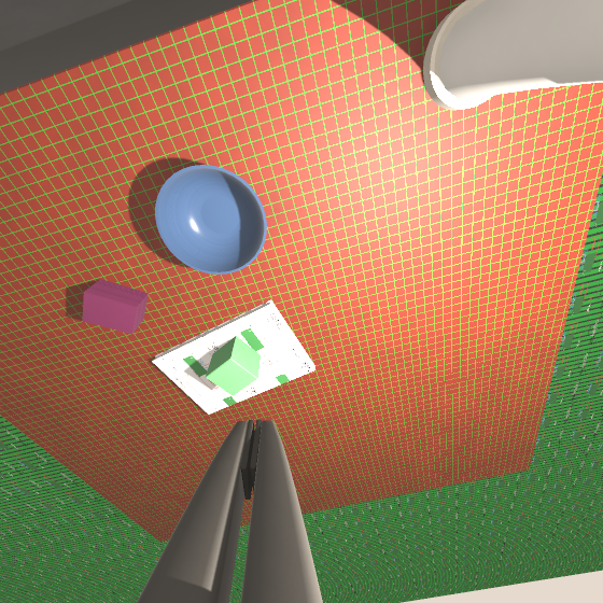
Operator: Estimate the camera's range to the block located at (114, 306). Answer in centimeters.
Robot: 38.6 cm.
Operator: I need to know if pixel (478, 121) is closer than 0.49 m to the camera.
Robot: Yes.
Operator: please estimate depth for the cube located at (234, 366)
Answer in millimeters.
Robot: 413 mm.
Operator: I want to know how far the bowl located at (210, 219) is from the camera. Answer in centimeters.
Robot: 36.9 cm.
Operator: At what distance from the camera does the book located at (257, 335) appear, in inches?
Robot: 17.9 in.
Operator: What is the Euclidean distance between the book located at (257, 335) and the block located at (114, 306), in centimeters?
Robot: 20.2 cm.
